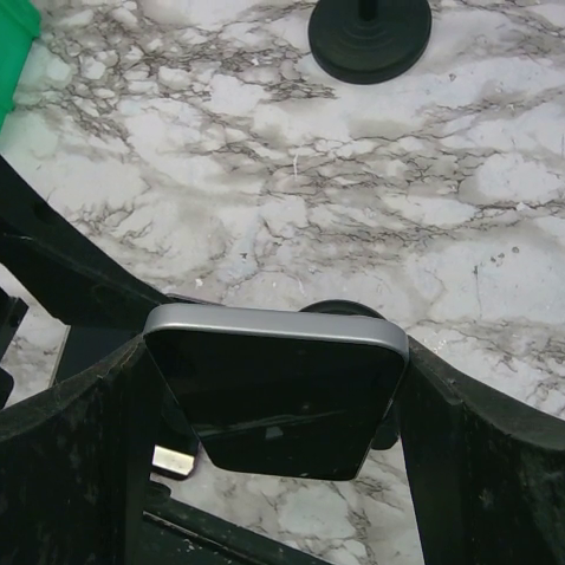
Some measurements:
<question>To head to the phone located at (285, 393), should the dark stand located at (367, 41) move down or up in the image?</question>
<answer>Down.</answer>
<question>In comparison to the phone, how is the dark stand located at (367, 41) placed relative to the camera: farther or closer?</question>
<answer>Farther.</answer>
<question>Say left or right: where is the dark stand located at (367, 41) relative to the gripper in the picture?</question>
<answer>Right.</answer>
